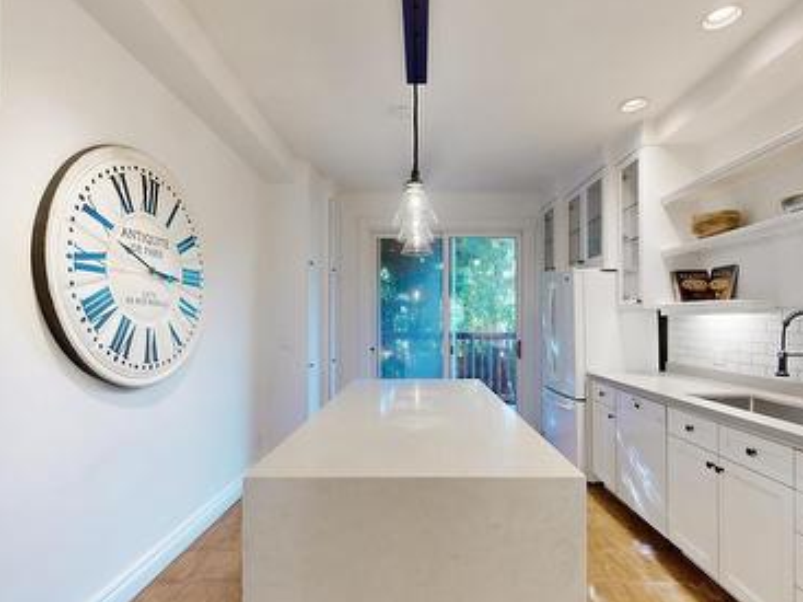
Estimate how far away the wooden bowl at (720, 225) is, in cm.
289.3
